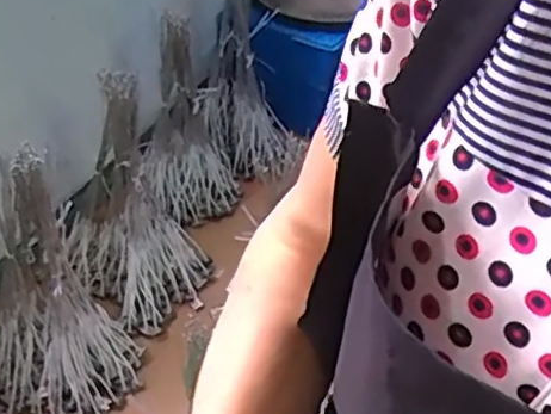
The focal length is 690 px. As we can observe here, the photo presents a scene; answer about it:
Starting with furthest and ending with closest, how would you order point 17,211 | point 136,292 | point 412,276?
point 136,292 → point 17,211 → point 412,276

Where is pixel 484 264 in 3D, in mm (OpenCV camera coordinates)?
(72, 20, 245)

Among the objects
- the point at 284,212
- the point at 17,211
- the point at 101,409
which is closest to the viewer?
the point at 284,212

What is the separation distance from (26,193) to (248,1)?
858 millimetres

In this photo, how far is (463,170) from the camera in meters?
0.24

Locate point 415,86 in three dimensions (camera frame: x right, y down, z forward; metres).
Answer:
(0.049, -0.043, 0.249)

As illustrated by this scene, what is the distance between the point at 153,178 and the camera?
1751mm

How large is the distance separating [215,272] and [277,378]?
4.510 feet

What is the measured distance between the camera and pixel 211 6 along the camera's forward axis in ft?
6.68

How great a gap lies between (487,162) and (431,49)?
0.145 feet

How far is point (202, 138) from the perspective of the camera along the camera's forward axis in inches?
72.25

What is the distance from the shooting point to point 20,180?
1.14 m

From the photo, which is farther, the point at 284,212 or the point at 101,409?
the point at 101,409

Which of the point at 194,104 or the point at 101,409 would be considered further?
the point at 194,104

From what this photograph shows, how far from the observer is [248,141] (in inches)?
77.25

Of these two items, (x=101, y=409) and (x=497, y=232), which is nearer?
(x=497, y=232)

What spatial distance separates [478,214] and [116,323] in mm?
1424

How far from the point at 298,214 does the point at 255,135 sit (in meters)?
1.57

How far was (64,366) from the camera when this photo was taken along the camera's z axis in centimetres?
142.9

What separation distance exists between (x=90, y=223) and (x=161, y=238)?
17.5 centimetres

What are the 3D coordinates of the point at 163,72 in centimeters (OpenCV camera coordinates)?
(-25.6, -31.0, 157.2)

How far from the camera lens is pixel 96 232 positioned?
163.4 cm

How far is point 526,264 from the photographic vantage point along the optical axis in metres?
0.23
